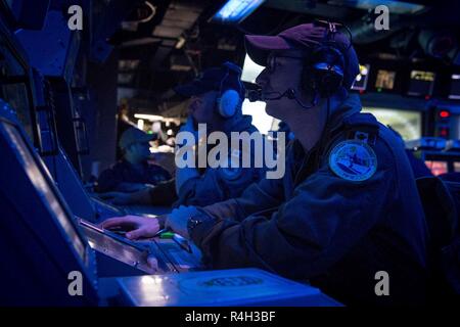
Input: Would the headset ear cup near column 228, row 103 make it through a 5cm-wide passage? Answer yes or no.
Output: No
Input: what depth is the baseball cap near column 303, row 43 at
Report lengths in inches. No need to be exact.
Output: 58in
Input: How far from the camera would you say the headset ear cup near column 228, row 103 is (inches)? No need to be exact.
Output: 93in
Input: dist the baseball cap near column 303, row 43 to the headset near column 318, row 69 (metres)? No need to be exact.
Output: 0.09m
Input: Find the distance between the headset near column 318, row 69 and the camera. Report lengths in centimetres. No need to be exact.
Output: 142cm
